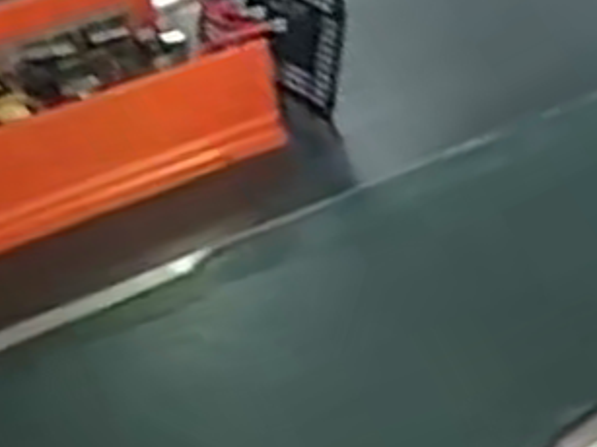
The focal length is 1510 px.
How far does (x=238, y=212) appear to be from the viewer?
99.1 centimetres

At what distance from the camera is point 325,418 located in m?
0.904

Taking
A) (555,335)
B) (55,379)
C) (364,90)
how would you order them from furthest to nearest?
(364,90) > (555,335) > (55,379)

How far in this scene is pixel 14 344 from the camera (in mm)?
878

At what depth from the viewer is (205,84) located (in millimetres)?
1052

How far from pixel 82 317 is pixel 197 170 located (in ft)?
0.620

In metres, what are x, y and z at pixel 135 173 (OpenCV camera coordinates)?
(-0.107, -0.033, 1.022)

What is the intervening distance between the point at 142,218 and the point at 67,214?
0.048 meters

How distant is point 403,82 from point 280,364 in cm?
32.0

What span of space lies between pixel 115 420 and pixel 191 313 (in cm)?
7.6

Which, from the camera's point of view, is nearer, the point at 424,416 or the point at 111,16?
the point at 424,416

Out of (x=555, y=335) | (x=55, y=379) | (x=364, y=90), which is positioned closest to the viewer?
(x=55, y=379)

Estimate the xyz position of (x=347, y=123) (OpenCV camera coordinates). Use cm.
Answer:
(3.5, -7.3, 110.2)

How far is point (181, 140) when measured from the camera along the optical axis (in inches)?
40.89

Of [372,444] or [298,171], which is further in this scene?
[298,171]

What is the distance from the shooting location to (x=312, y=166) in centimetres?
102.4

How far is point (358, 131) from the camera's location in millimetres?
1110

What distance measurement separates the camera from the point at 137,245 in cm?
98.3

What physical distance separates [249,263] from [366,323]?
84 mm

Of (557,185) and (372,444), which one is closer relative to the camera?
(372,444)

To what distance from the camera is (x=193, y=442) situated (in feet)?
2.956

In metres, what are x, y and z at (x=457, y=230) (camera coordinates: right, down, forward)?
(0.103, 0.004, 0.978)

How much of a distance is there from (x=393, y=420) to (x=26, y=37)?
1.425 ft
